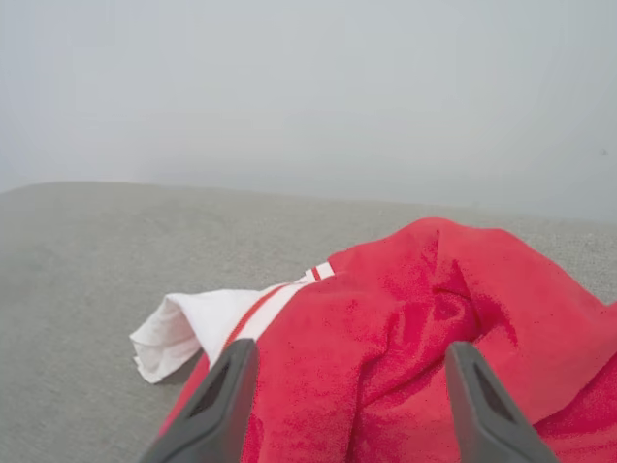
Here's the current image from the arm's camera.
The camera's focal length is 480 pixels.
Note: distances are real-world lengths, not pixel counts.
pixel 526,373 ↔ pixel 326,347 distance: 7 cm
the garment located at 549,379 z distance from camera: 15 cm
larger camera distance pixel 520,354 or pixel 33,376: Pixel 33,376
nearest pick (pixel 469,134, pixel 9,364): Pixel 9,364
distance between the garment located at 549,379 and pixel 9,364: 34 cm
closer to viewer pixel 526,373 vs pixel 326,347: Pixel 526,373
